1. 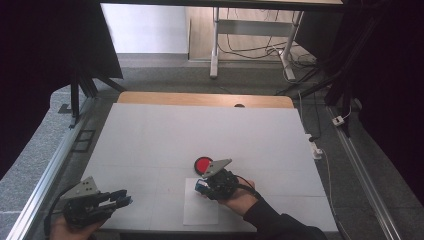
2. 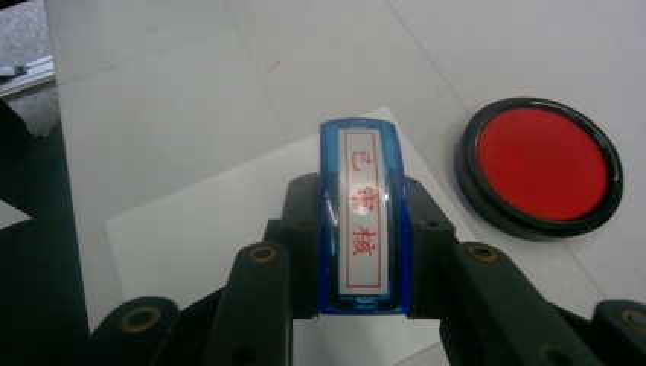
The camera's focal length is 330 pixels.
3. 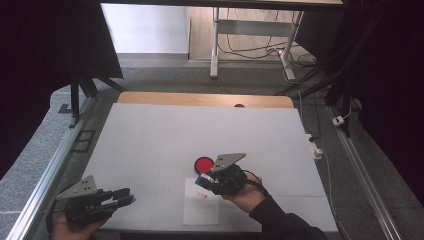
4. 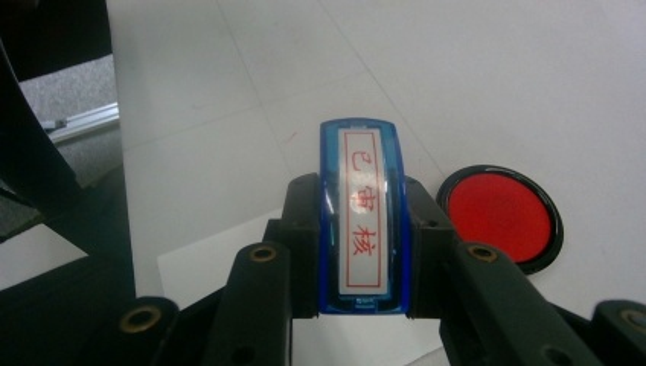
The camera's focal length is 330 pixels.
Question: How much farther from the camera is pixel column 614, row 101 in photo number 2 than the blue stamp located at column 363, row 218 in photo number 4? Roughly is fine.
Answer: 9cm

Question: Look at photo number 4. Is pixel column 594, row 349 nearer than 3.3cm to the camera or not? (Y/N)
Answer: N

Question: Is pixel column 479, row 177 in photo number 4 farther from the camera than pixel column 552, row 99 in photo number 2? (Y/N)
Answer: Y

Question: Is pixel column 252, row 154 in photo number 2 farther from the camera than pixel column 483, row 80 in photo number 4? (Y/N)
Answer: N

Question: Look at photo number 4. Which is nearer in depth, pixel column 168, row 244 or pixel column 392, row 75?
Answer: pixel column 168, row 244

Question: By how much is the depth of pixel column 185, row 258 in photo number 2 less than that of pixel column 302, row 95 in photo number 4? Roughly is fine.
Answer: 12cm

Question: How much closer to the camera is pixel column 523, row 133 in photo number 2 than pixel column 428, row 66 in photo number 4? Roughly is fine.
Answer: 12cm

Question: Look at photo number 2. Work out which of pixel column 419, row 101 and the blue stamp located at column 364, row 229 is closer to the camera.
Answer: the blue stamp located at column 364, row 229

